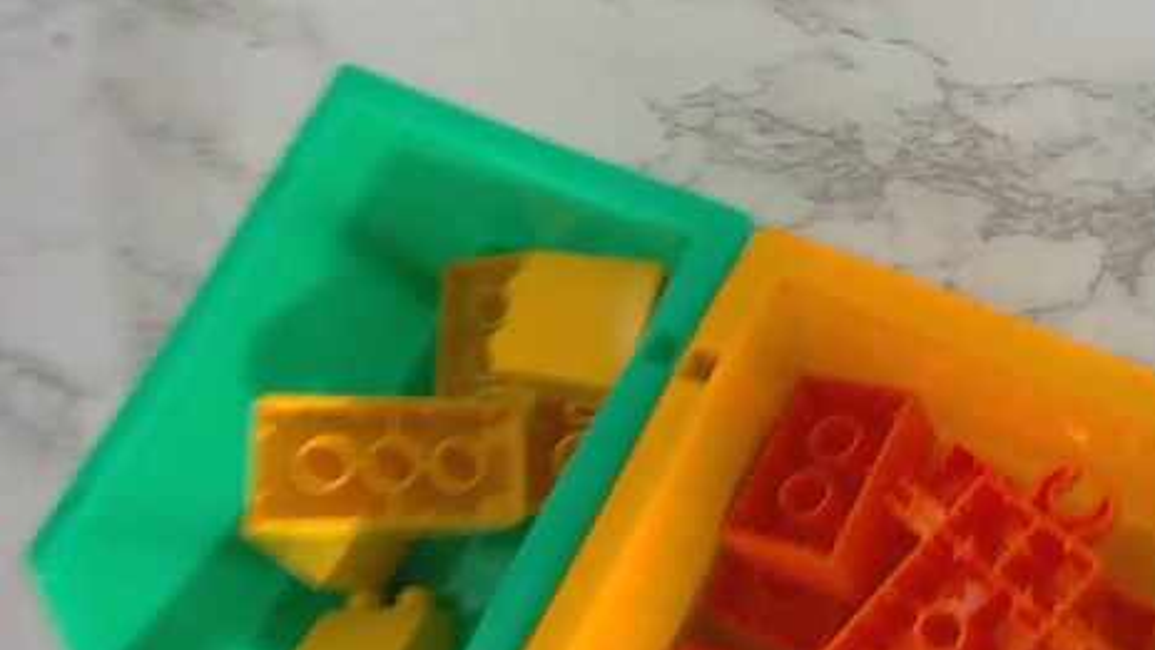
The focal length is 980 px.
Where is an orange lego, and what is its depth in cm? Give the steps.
Location: (810, 519)
Edge pixels: (800, 582), (868, 387)
Apparent size = sqrt((868 - 800)^2 + (582 - 387)^2) = 207 px
Real size: about 4.9 cm
Distance = focal length * real size / apparent size = 980 * 4.9 / 207 = 23.2 cm
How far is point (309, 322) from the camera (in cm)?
25.9
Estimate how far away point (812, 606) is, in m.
0.23
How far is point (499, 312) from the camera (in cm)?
27.5
